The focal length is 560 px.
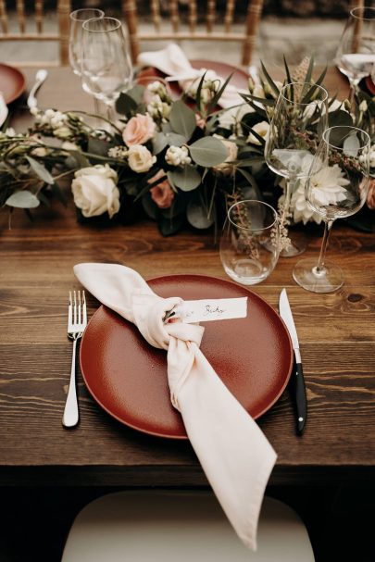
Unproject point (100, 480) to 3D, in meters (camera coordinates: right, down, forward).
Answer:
(-0.12, 0.27, 0.75)

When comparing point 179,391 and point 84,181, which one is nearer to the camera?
point 179,391

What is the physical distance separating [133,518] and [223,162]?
64 centimetres

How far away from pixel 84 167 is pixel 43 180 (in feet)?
0.28

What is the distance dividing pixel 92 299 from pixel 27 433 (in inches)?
10.5

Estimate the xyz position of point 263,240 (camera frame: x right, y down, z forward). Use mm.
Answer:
(128, -69, 941)

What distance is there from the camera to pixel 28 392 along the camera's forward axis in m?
0.81

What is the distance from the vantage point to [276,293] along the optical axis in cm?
96

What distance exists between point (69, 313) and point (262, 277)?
13.2 inches

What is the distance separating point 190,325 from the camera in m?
0.81

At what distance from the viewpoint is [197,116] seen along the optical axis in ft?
3.76

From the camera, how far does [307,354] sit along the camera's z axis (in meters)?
0.86

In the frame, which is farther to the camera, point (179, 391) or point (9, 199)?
point (9, 199)

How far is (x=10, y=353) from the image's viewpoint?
0.87 metres

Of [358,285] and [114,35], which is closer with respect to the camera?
[358,285]

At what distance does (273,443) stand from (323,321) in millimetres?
256

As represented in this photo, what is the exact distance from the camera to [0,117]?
1.27m

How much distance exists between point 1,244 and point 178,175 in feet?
1.19

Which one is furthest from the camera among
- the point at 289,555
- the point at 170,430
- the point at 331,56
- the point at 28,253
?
the point at 331,56

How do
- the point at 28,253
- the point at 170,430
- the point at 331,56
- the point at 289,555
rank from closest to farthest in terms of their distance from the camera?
the point at 170,430, the point at 289,555, the point at 28,253, the point at 331,56

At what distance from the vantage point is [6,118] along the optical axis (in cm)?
130

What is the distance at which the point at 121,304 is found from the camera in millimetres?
886

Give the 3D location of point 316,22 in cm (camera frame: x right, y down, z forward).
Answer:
(93, -187, 404)
